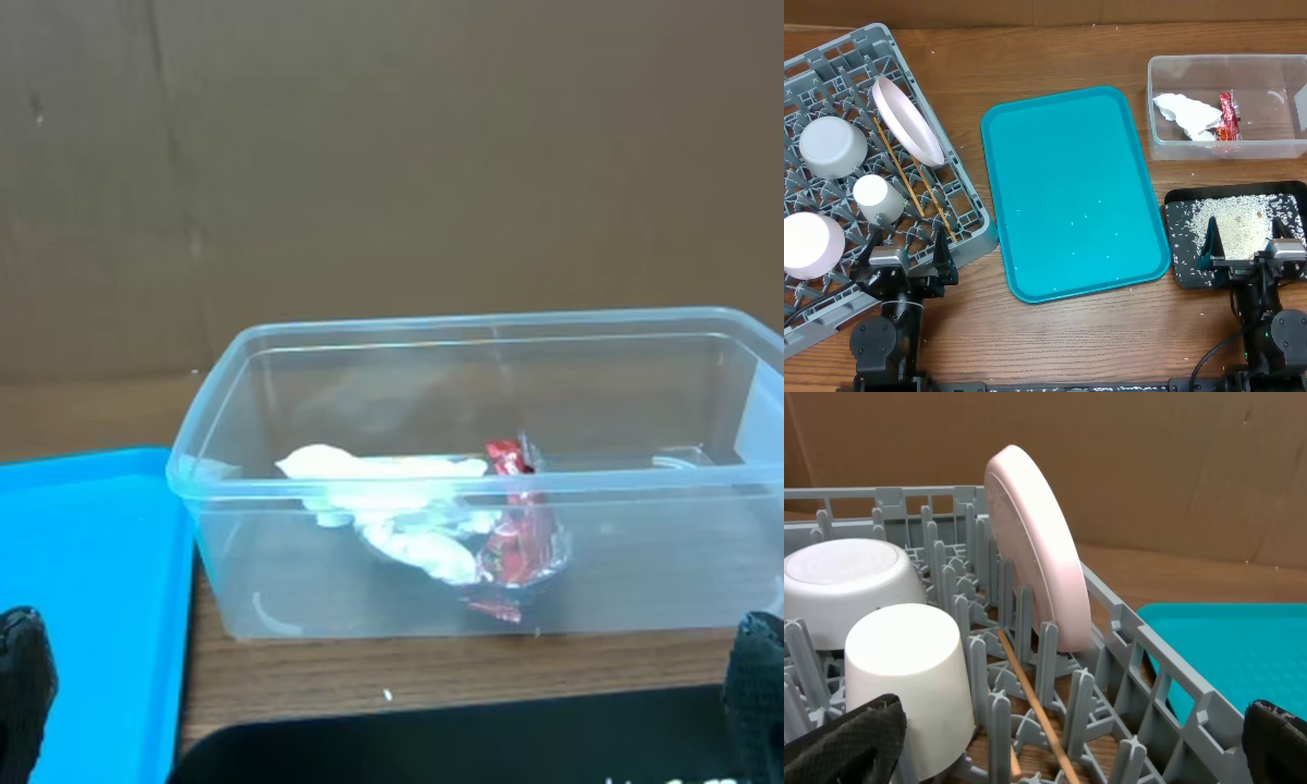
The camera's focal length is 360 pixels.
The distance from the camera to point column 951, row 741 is 7.5 in.
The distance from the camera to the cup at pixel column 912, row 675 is 6.6 in.
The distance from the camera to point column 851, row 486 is 24.7 in.
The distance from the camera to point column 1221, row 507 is 21.9 in.
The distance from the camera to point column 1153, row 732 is 9.4 in.
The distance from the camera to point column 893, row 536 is 18.2 in.
